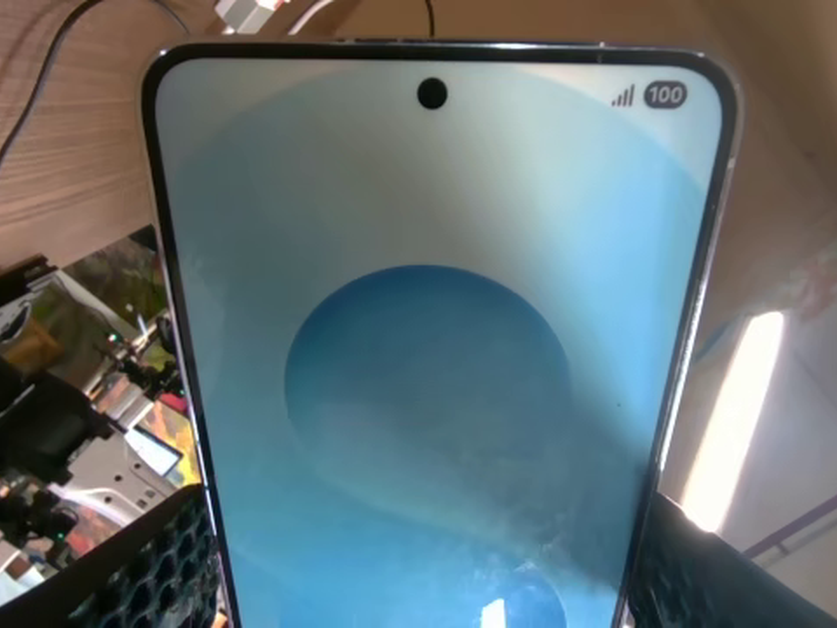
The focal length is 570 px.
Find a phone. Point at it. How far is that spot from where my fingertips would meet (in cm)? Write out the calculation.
Where the fingertips would meet: at (422, 516), depth ≈ 9.5 cm
Phone: at (436, 201), depth ≈ 7.3 cm
Ahead = object depth - fingertip depth = 7.3 - 9.5 = -2.2 cm
Right of the fingertips ≈ 0.2 cm
Down from the fingertips ≈ -4.8 cm
Total distance = √(ahead² + right² + down²) = √((-2.2)² + 0.2² + (-4.8)²) = 5.3 cm
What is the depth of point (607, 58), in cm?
6.5
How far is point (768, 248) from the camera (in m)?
0.877
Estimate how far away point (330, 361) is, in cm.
8.2
